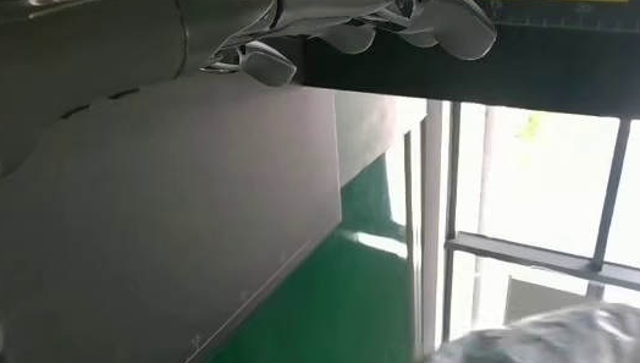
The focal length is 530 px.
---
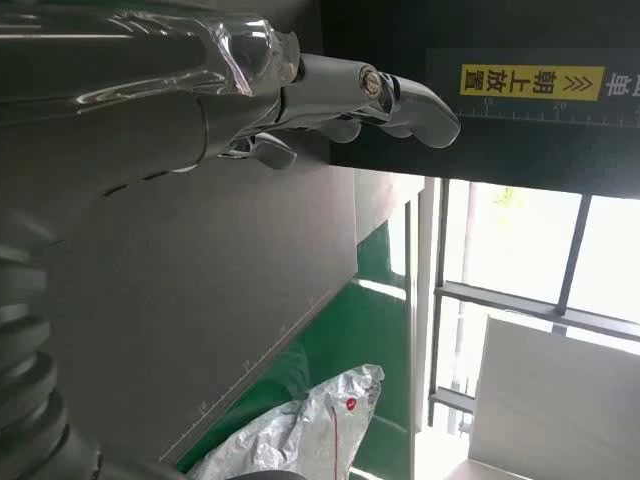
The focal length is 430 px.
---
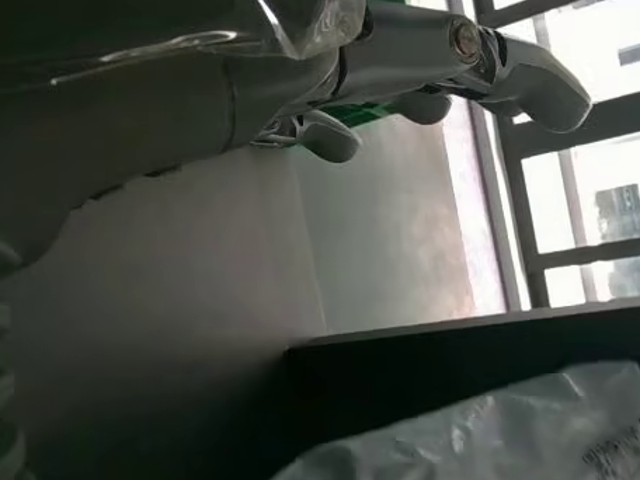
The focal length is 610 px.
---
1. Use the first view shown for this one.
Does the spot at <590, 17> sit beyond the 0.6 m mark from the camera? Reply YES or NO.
NO.
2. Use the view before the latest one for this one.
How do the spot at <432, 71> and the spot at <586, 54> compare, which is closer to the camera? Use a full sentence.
Comparing how far the spot at <432, 71> and the spot at <586, 54> are from the camera, the nearer is the spot at <586, 54>.
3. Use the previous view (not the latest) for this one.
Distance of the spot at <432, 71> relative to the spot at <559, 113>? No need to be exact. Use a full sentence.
The 3D distance between the spot at <559, 113> and the spot at <432, 71> comes to 0.10 m.
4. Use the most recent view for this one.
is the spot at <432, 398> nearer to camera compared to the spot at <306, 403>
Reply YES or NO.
YES.
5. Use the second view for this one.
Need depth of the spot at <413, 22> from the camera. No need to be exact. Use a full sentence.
Seen from the camera, the spot at <413, 22> lies at a depth of 0.34 m.
